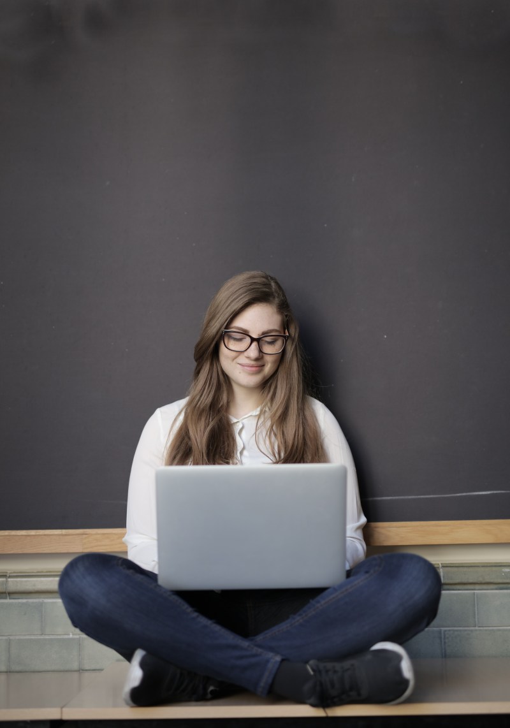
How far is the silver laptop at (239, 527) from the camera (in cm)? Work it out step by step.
Edge pixels: (156, 529), (345, 526)
True size ≈ 39.2 cm
Size in the image = √((345 − 156)² + (529 − 526)²) = 189 px
Focal length ≈ 730 px
Distance from the camera = focal length × true size / size in the image = 730 × 39.2 / 189 = 151.4 cm
